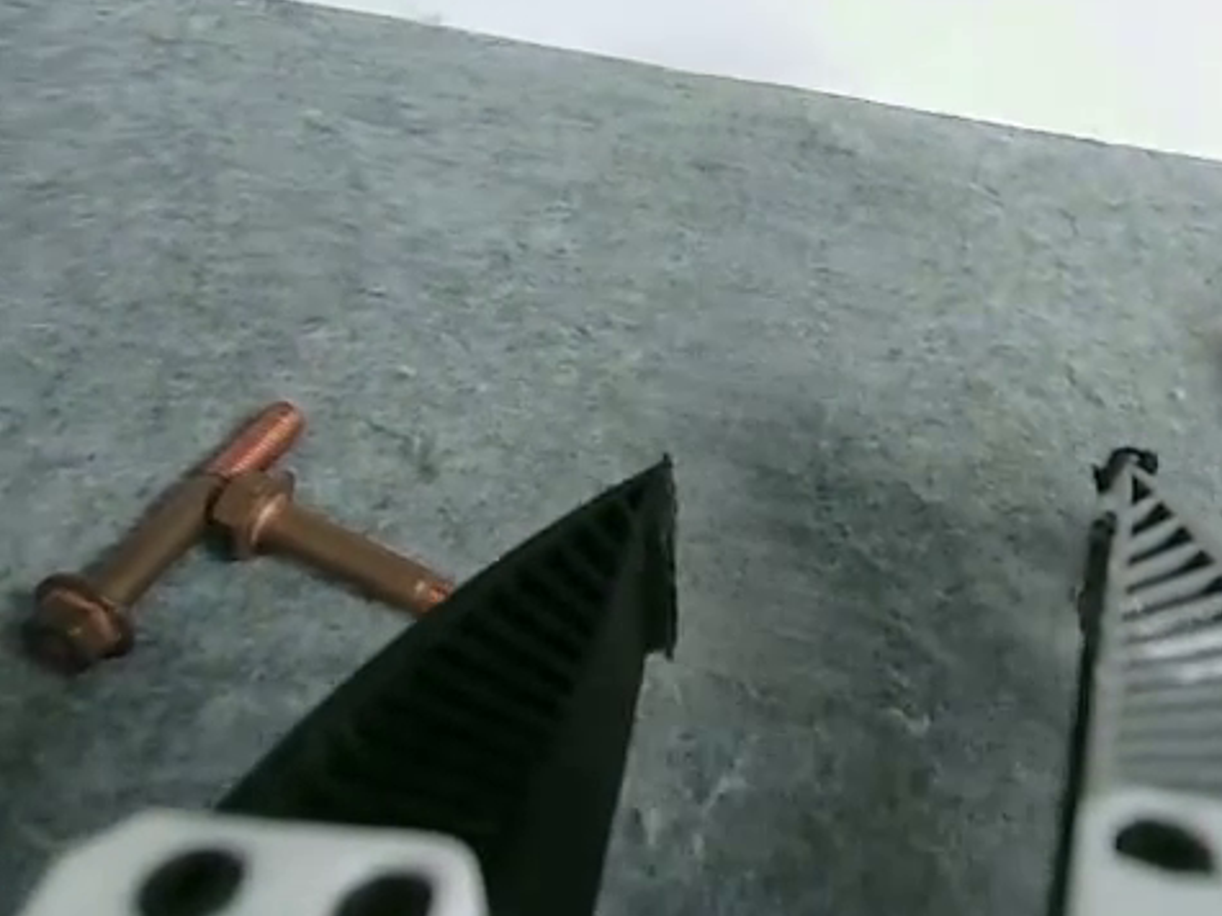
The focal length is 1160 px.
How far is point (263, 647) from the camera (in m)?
0.235
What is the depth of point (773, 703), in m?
0.259
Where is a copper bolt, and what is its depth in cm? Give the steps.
Position in the image: (258, 508)
Endpoints: (217, 501), (437, 573)
Span in the image = √((437 − 217)² + (573 − 501)²) = 231 px
Real span ≈ 4.7 cm
Distance from the camera = focal length × real span ÷ span in the image = 1160 × 4.7 ÷ 231 = 23.6 cm
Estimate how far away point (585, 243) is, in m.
0.360
